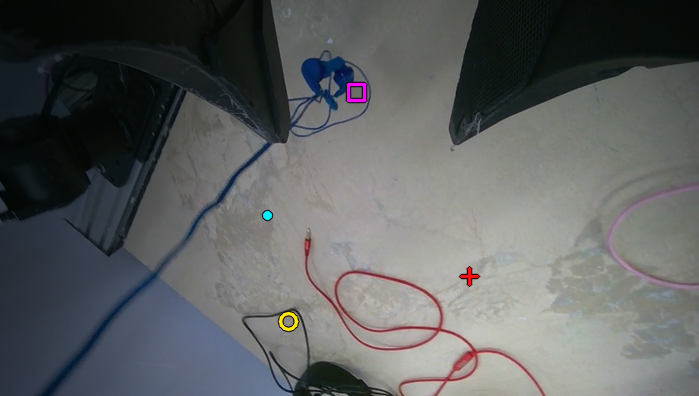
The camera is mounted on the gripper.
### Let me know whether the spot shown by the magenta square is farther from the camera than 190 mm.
Yep.

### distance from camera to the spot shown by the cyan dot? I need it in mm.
438 mm.

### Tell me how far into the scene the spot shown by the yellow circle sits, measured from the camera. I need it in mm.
543 mm.

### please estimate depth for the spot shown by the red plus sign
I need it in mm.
375 mm.

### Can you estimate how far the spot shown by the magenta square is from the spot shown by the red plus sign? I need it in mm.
223 mm.

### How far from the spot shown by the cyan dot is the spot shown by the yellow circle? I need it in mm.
198 mm.

